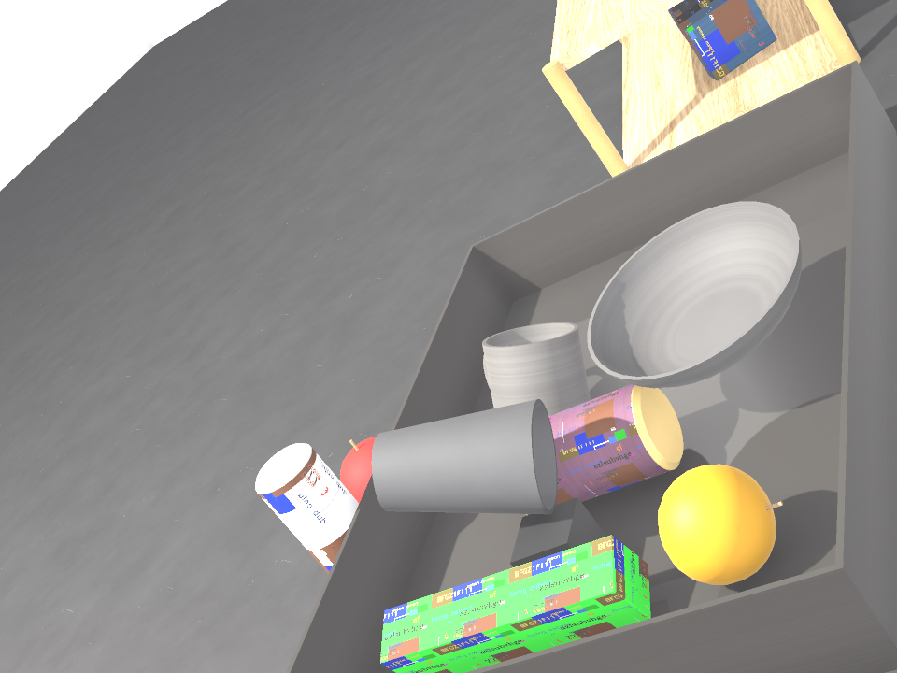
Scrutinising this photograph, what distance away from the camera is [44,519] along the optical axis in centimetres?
173.2

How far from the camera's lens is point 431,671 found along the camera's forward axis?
949 millimetres

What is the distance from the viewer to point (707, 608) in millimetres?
738

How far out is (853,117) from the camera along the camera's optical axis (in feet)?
3.573

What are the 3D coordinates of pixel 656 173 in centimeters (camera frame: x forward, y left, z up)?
(127.1, -18.7, 14.7)

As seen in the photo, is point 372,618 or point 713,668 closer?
point 713,668

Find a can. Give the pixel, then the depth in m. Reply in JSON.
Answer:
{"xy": [615, 442], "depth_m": 0.967}

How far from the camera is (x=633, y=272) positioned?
1.056 metres

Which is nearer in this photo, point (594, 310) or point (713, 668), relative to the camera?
point (713, 668)

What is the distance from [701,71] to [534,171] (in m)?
0.229

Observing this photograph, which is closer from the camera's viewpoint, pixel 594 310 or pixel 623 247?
pixel 594 310

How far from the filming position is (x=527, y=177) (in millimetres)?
1662

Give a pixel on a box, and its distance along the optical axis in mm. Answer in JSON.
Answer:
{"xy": [727, 35], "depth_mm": 1482}

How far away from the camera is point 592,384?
1.160 metres

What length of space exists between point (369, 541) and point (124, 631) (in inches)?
15.33

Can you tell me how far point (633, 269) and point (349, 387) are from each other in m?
0.498

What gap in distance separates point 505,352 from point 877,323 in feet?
0.902

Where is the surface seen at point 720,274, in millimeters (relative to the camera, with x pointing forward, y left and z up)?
(1035, -200, 46)

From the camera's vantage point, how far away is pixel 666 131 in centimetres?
147.4
